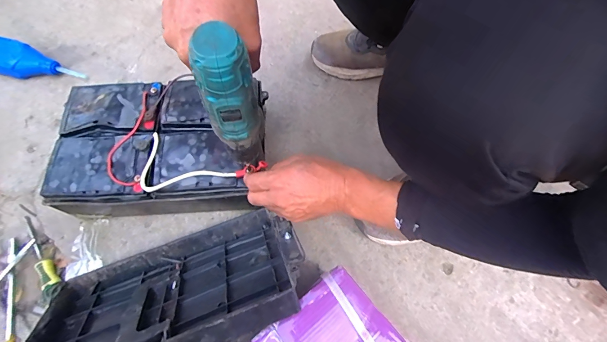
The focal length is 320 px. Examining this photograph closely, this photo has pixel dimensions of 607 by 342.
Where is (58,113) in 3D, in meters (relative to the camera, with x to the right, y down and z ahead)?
(-0.472, -0.111, 0.621)

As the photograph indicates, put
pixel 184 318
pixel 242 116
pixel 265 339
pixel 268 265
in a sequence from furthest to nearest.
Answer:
pixel 268 265, pixel 184 318, pixel 265 339, pixel 242 116

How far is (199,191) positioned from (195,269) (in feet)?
0.376

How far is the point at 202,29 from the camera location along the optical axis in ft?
0.852

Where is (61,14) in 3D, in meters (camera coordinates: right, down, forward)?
(-0.536, -0.347, 0.715)

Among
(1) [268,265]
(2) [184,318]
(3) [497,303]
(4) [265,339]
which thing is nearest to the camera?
(4) [265,339]

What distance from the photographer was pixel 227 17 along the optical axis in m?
0.278

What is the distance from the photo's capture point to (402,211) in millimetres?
345

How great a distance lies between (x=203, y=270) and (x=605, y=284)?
1.422 ft

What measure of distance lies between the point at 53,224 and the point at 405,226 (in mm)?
551

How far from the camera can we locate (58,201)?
1.494 ft

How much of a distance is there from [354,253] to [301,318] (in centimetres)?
18.6

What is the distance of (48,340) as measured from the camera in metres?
0.407

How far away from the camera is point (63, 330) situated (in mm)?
422

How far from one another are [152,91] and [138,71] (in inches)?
7.86

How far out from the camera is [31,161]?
0.575 meters

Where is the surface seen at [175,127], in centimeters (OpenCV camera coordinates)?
(-19.7, -6.7, 49.5)

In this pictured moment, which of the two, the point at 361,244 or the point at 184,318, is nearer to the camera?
the point at 184,318

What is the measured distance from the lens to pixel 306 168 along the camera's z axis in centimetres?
38.8

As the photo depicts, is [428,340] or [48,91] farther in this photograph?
[48,91]

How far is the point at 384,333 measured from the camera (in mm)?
354

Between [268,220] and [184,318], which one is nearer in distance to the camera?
[184,318]

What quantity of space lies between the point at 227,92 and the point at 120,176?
27.9 cm
